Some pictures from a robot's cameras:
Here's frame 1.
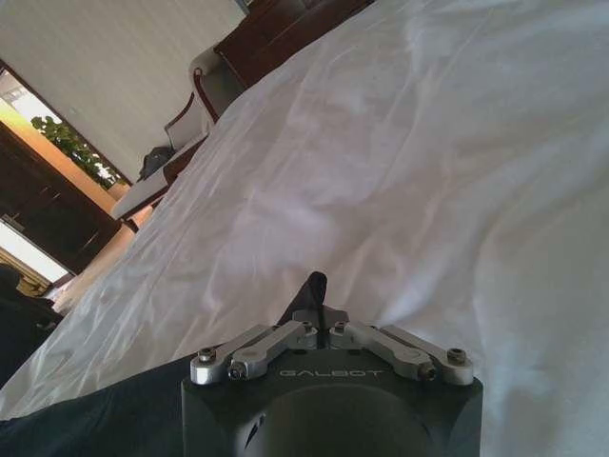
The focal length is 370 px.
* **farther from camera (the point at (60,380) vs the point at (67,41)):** the point at (67,41)
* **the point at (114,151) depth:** 4183 mm
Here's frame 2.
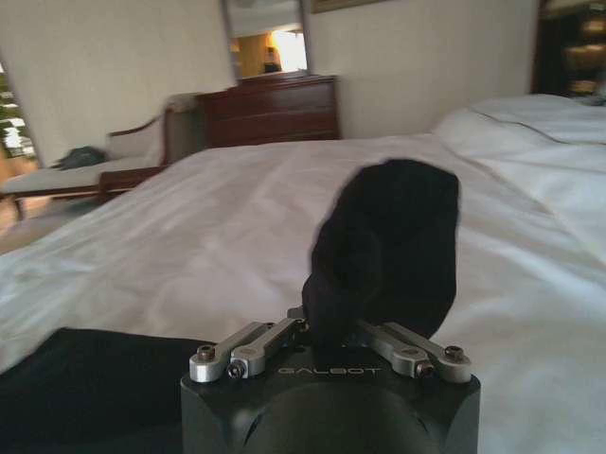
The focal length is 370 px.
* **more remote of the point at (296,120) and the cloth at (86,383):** the point at (296,120)
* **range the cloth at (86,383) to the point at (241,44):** 3444 mm
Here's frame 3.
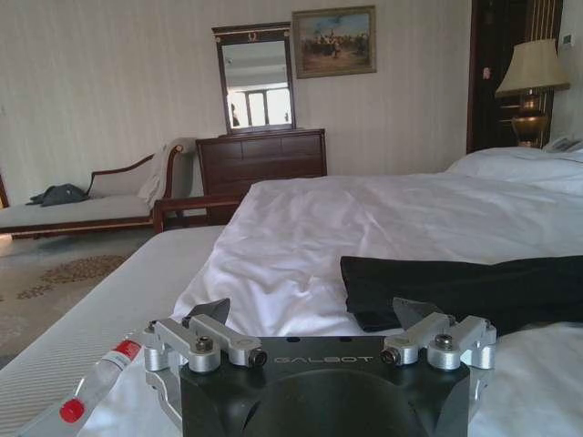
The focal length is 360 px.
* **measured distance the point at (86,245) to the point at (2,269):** 637 mm
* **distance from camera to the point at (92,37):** 3408 mm
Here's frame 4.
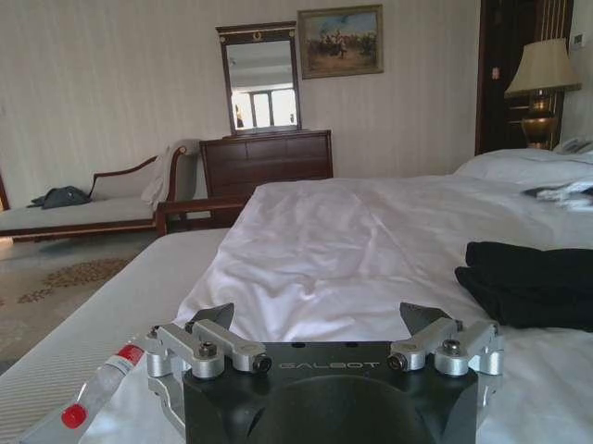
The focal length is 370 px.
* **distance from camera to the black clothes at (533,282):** 508 mm
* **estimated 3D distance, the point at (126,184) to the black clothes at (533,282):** 3709 mm
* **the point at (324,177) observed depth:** 3338 mm
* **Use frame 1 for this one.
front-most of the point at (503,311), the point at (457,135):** the point at (503,311)
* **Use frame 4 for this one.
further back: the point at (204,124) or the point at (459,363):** the point at (204,124)
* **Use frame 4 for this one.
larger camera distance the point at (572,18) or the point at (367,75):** the point at (367,75)
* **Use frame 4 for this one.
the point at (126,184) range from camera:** 3580 mm
